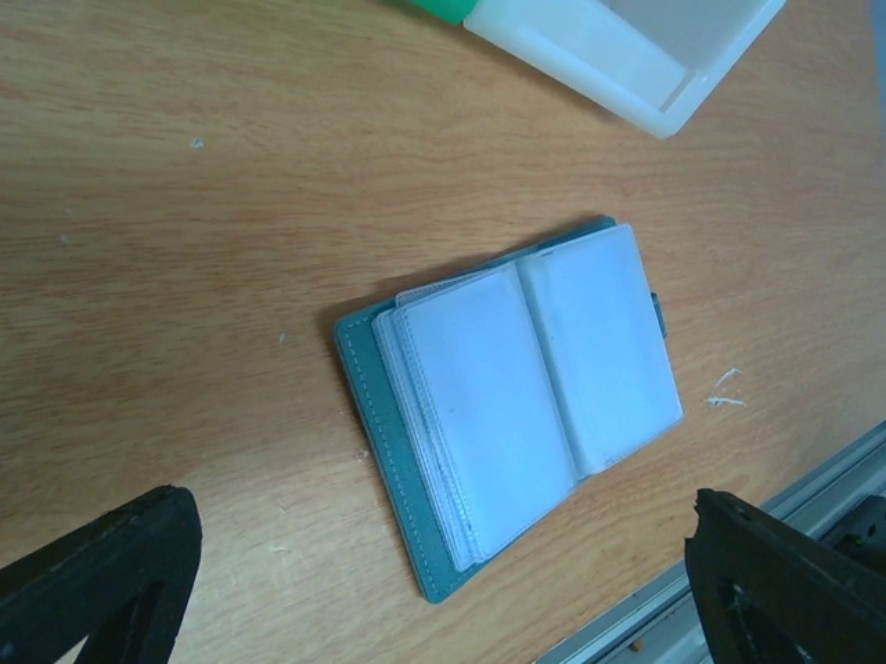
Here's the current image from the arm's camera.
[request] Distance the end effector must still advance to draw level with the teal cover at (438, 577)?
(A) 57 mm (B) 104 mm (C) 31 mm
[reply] A
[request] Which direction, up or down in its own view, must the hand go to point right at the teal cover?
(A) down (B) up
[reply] A
